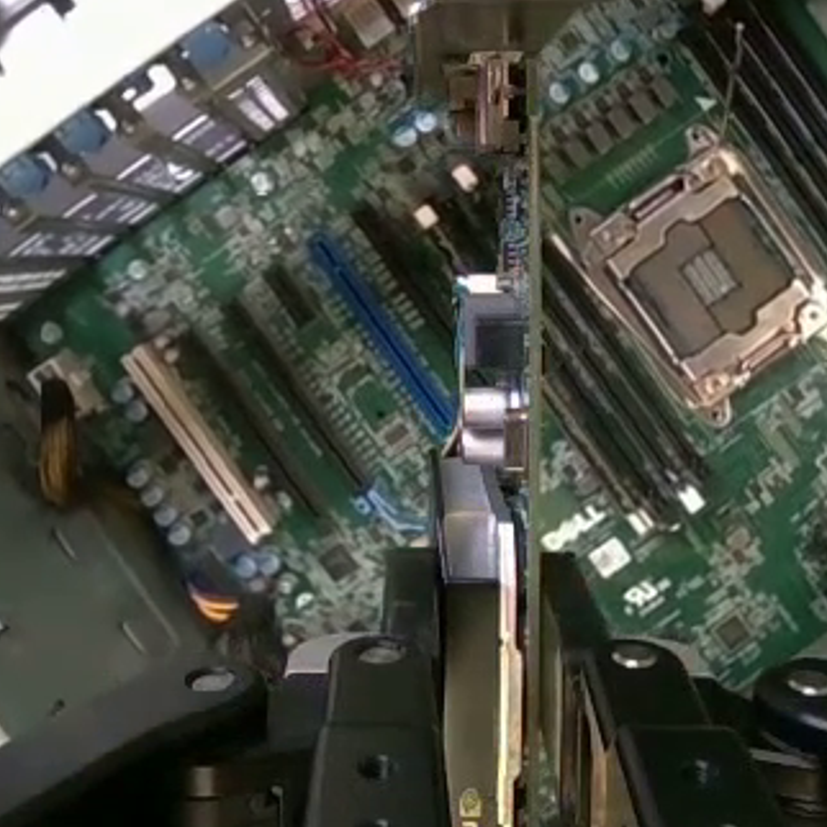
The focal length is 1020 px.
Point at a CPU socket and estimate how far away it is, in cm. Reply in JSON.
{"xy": [699, 260], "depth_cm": 39.1}
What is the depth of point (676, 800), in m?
0.086
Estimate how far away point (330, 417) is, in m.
0.392
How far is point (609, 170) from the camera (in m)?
0.392
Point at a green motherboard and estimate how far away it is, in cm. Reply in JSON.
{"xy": [288, 291], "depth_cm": 38.4}
